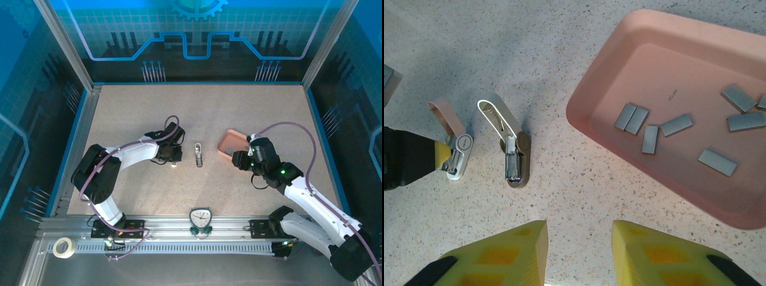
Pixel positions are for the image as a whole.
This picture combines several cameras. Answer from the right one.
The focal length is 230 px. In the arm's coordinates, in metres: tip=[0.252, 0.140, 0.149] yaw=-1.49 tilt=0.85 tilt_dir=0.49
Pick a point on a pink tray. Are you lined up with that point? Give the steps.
Pink tray: pixel (581, 113)
Going straight down, the gripper lands at: (640, 223)
Offset right in the picture ≈ -0.048 m
Offset up in the picture ≈ 0.109 m
Picture right, in the arm's axes = (cos(yaw), sin(yaw)) = (cos(-1.49), sin(-1.49)) = (0.081, -0.997)
Picture up, in the arm's axes = (-sin(yaw), cos(yaw)) = (0.997, 0.081)
Move = offset right · picture right + offset up · picture up = -0.048 · (0.081, -0.997) + 0.109 · (0.997, 0.081) = (0.105, 0.057) m
Target = tip + move = (0.252, 0.140) + (0.105, 0.057) = (0.357, 0.197) m
Distance to move = √(0.105² + 0.057²) = 0.119 m
Lined up (within 0.02 m)? 0.119 ≥ 0.02, so no
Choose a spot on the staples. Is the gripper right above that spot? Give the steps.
Staples: pixel (676, 125)
Going straight down, the gripper lands at: (640, 223)
Offset right in the picture ≈ 0.040 m
Offset up in the picture ≈ 0.086 m
Picture right, in the arm's axes = (cos(yaw), sin(yaw)) = (cos(-1.49), sin(-1.49)) = (0.081, -0.997)
Picture up, in the arm's axes = (-sin(yaw), cos(yaw)) = (0.997, 0.081)
Move = offset right · picture right + offset up · picture up = 0.040 · (0.081, -0.997) + 0.086 · (0.997, 0.081) = (0.089, -0.033) m
Target = tip + move = (0.252, 0.140) + (0.089, -0.033) = (0.341, 0.107) m
Distance to move = √(0.089² + (-0.033)²) = 0.095 m
Lined up (within 0.02 m)? 0.095 ≥ 0.02, so no
